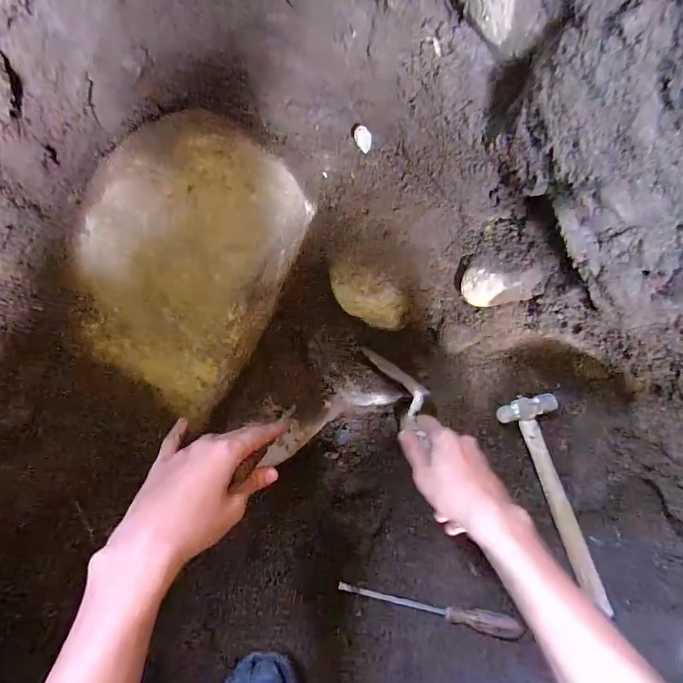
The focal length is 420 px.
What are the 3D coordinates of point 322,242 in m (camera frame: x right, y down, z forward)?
(-0.024, -0.124, 0.526)

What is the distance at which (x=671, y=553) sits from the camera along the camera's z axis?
46.7cm

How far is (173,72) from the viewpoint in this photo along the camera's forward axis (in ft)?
1.498

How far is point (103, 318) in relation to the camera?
1.526 ft

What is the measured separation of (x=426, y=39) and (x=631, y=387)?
42.7 cm

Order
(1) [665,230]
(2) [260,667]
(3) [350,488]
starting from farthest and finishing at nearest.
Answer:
(3) [350,488], (2) [260,667], (1) [665,230]

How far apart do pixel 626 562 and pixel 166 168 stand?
26.08 inches

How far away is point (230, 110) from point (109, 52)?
0.129 m

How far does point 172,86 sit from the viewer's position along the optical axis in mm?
466

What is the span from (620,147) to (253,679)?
0.645m

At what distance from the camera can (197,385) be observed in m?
0.487

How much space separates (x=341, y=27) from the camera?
447mm

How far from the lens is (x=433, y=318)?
0.535 metres

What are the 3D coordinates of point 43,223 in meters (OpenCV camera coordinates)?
(-0.333, -0.132, 0.469)

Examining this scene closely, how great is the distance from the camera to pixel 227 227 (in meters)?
0.408

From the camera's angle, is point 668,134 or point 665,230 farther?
point 665,230

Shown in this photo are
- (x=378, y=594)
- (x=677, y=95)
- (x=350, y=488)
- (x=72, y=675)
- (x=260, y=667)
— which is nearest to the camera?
(x=72, y=675)

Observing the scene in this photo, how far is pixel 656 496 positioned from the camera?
473 mm

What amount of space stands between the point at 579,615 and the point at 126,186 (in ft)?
1.729

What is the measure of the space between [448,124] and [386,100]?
0.280ft

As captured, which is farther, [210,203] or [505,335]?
[505,335]

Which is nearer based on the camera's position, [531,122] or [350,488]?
[531,122]

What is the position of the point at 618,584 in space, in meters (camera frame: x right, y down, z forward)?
(0.326, 0.286, 0.494)
